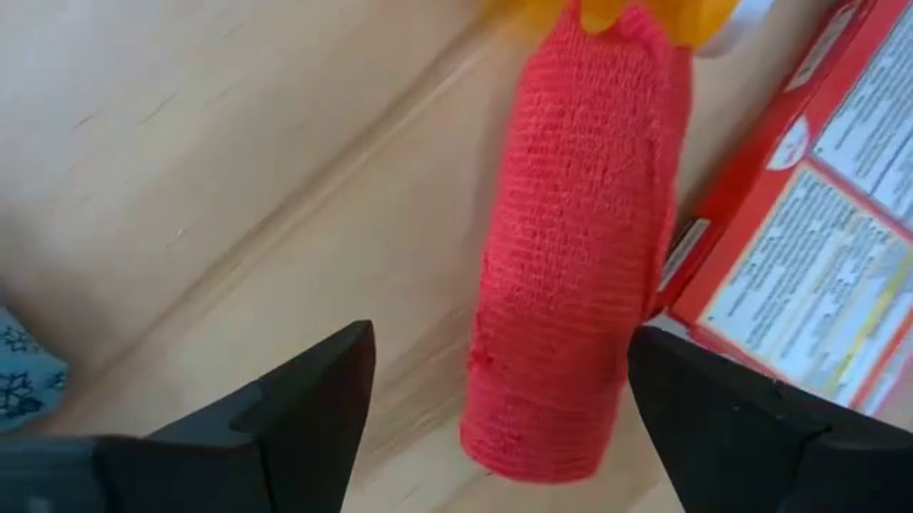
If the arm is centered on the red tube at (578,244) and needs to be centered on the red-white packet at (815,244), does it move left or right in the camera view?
Right
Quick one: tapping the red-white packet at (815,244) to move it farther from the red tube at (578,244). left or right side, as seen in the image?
Left
